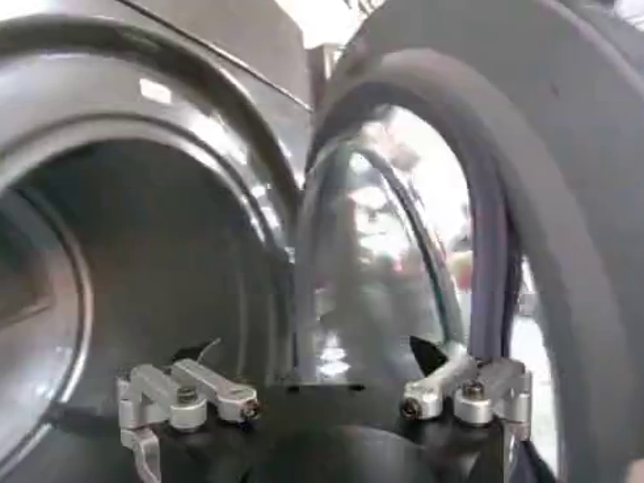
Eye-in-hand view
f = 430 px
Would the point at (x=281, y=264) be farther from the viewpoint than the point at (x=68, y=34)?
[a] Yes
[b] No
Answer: [a]
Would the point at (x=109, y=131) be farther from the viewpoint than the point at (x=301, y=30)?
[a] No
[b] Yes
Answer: [a]
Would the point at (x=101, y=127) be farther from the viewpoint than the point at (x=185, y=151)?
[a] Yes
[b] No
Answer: [b]
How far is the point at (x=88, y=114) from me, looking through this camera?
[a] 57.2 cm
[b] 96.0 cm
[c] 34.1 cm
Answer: [c]
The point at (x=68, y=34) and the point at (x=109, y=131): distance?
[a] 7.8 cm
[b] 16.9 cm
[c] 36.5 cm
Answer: [a]
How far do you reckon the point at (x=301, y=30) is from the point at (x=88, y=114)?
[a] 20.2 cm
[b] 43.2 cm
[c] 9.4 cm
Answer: [b]
